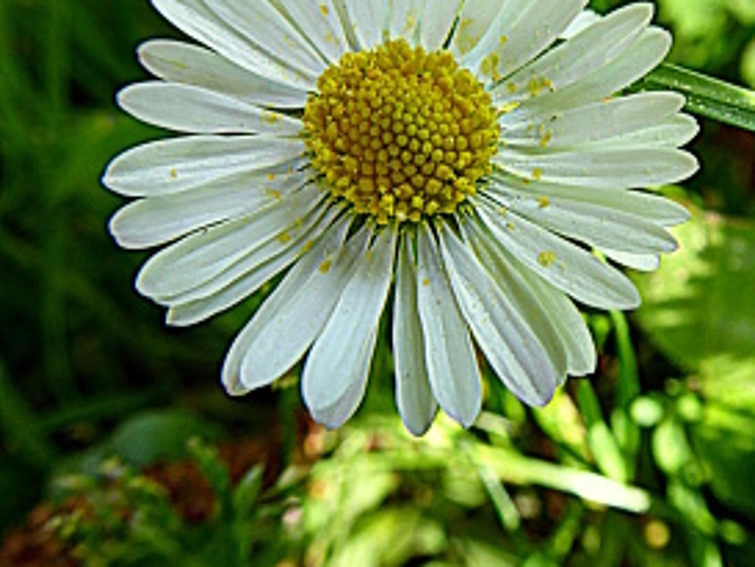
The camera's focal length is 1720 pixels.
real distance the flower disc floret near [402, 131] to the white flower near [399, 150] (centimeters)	0.1
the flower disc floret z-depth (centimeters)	7.4
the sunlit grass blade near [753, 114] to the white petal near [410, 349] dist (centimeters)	1.7
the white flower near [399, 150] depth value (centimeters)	7.4
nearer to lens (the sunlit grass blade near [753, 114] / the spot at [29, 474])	sunlit grass blade near [753, 114]
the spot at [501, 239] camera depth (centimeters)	7.3
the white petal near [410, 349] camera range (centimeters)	7.1
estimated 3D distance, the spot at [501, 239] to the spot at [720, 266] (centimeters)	1.6
